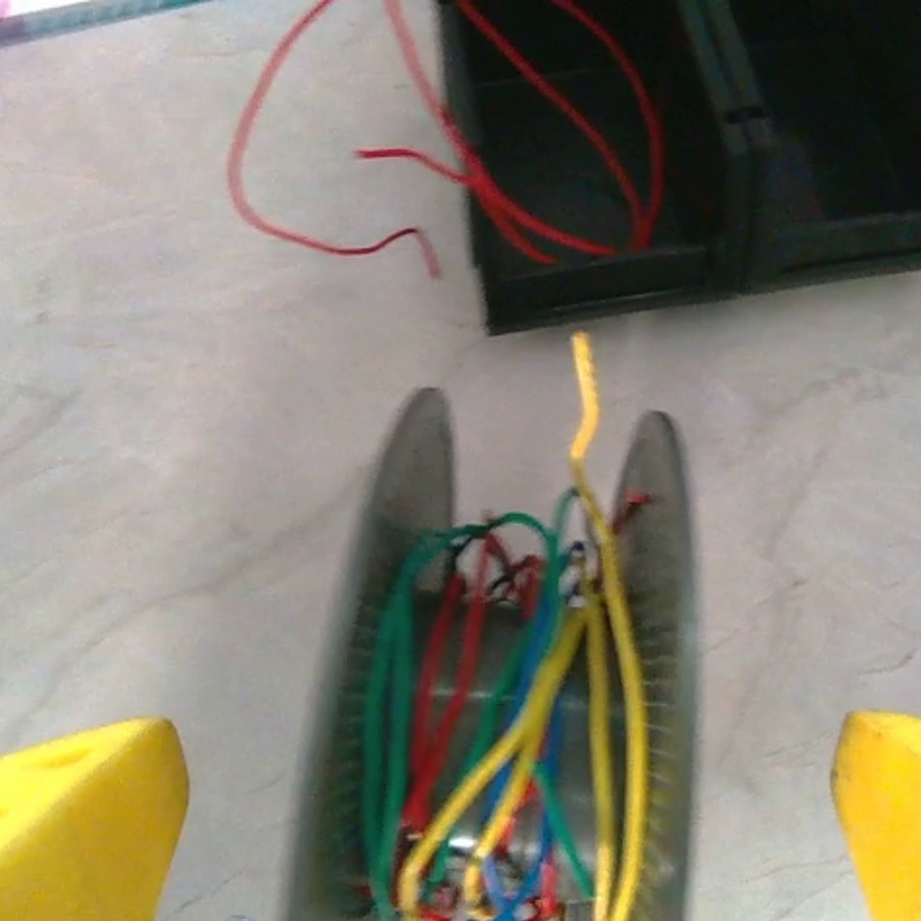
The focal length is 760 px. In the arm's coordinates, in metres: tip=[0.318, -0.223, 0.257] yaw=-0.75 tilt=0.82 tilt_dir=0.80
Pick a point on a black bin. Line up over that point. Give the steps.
Black bin: at (881, 105)
Where the gripper would land: (495, 760)
Offset right in the picture ≈ 0.207 m
Offset up in the picture ≈ 0.322 m
Picture right, in the arm's axes = (cos(yaw), sin(yaw)) = (cos(-0.75), sin(-0.75)) = (0.732, -0.682)
Picture up, in the arm's axes = (-sin(yaw), cos(yaw)) = (0.682, 0.732)
Move = offset right · picture right + offset up · picture up = 0.207 · (0.732, -0.682) + 0.322 · (0.682, 0.732) = (0.371, 0.095) m
Goal = tip + move = (0.318, -0.223) + (0.371, 0.095) = (0.689, -0.128) m
Distance to move = √(0.371² + 0.095²) = 0.383 m
Lined up before the move (within 0.02 m)? 0.383 ≥ 0.02, so no
